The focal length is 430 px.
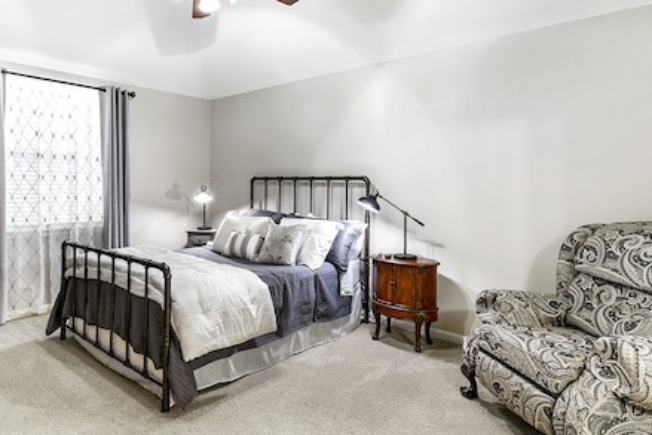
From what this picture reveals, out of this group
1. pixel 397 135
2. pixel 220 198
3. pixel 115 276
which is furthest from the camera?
pixel 220 198

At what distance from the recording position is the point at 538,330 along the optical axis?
2.71m

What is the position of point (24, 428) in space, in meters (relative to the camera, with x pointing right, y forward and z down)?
(-1.68, 2.33, 1.17)

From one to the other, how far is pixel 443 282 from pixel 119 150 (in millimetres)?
3642

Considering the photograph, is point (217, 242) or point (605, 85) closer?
point (605, 85)

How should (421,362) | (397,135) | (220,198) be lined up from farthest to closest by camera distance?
(220,198)
(397,135)
(421,362)

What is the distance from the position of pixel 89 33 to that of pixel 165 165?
1819 millimetres

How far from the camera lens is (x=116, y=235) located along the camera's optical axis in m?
4.65

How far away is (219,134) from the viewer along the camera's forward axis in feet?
18.8

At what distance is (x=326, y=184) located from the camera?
477 cm

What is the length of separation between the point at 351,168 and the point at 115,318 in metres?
2.66

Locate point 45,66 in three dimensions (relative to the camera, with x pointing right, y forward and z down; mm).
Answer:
(-2874, 4024, -1548)

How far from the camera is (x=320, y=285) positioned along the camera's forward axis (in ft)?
12.1

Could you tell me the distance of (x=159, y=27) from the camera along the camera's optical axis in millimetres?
4220

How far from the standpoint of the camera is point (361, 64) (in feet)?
14.4

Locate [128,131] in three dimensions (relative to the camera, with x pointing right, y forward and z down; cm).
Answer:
(-229, 473, -100)

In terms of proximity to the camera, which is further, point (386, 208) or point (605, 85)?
point (386, 208)

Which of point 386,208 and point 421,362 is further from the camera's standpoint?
point 386,208

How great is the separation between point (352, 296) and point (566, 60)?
255 cm

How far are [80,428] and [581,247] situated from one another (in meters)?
3.25

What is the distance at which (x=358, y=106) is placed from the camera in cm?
446

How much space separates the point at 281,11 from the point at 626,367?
12.0 ft

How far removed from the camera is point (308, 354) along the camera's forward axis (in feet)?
11.8
